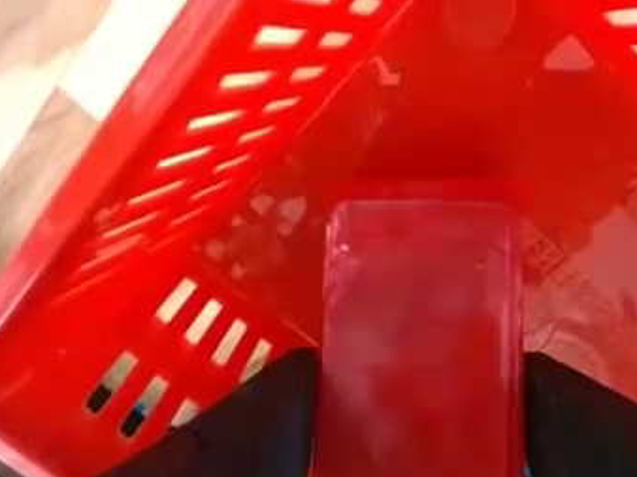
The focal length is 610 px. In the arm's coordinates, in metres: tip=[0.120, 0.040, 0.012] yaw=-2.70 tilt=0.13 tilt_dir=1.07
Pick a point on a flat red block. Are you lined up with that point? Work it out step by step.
Flat red block: at (419, 368)
Going straight down, the gripper lands at: (414, 376)
Offset right in the picture ~ 0.001 m
Offset up in the picture ~ 0.009 m
Picture right, in the arm's axes = (cos(yaw), sin(yaw)) = (cos(-2.70), sin(-2.70)) = (-0.904, -0.427)
Picture up, in the arm's axes = (-sin(yaw), cos(yaw)) = (0.427, -0.904)
Move = offset right * picture right + offset up * picture up = 0.001 * (-0.904, -0.427) + 0.009 * (0.427, -0.904) = (0.003, -0.009) m
Goal = tip + move = (0.120, 0.040) + (0.003, -0.009) = (0.123, 0.031) m
Distance to move = sqrt(0.003**2 + (-0.009)**2) = 0.009 m
Lined up (within 0.02 m)? 0.009 < 0.02, so yes
